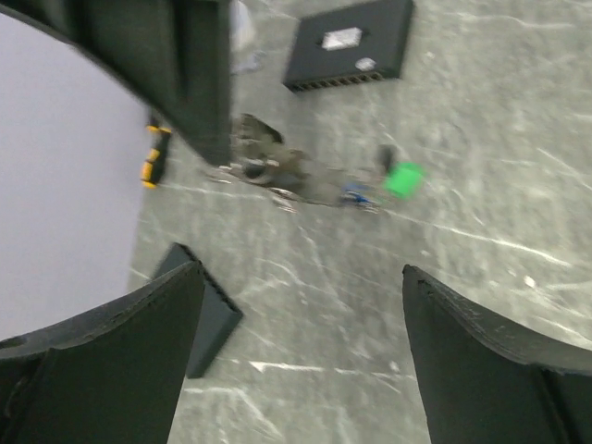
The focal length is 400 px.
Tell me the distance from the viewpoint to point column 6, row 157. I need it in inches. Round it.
21 in

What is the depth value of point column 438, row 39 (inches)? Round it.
17 in

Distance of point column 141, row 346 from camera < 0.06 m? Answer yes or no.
no

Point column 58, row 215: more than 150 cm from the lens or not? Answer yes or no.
no

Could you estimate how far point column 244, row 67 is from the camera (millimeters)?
623 mm

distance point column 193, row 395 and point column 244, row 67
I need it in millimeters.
474 mm

